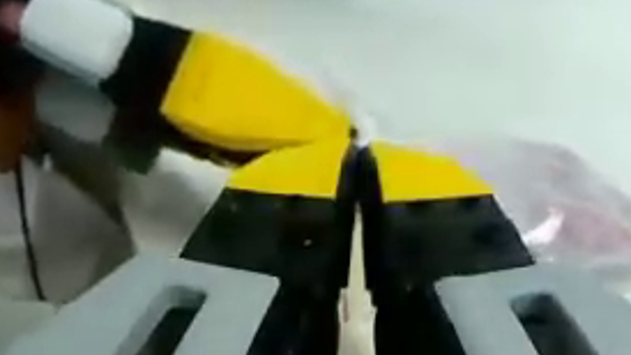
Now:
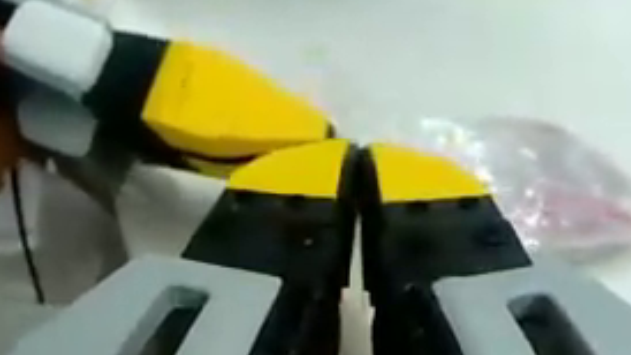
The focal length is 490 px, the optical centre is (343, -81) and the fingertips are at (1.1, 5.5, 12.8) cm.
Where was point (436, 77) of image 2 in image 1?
[441, 94]
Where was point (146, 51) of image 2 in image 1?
[167, 40]
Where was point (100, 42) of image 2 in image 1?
[120, 28]
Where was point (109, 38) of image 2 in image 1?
[130, 23]
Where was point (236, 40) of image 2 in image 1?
[253, 38]
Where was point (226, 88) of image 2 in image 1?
[245, 82]
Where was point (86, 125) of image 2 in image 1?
[103, 112]
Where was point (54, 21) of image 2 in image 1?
[74, 4]
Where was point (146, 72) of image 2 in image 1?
[167, 61]
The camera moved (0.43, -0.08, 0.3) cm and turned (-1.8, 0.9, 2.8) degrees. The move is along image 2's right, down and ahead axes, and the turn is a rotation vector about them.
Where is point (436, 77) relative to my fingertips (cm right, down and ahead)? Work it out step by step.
Match in image 1: (441, 94)
Lens distortion: small
Without the rotation = (441, 94) rotated by (1.8, -0.9, -2.8) degrees = (440, 72)
Parallax in y = 72 − 77 = -5 px, too small to triangulate
Depth ≈ 29.9 cm
Right of the camera ≈ 5.9 cm
Down from the camera ≈ 10.1 cm
Offset = (right, down, depth) − fingertips = (5.9, 10.1, 29.9) − (1.1, 5.5, 12.8) = (4.8, 4.6, 17.1) cm
Is that point where the fingertips would close? no
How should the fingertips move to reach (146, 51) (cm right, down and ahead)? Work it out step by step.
Match in image 1: (167, 40)
Lens distortion: too large to triangulate
Depth ≈ 14.1 cm
Right of the camera ≈ -6.2 cm
Down from the camera ≈ 4.2 cm
Offset = (right, down, depth) − fingertips = (-6.2, 4.2, 14.1) − (1.1, 5.5, 12.8) = (-7.3, -1.3, 1.3) cm
Is that point where the fingertips would close? no
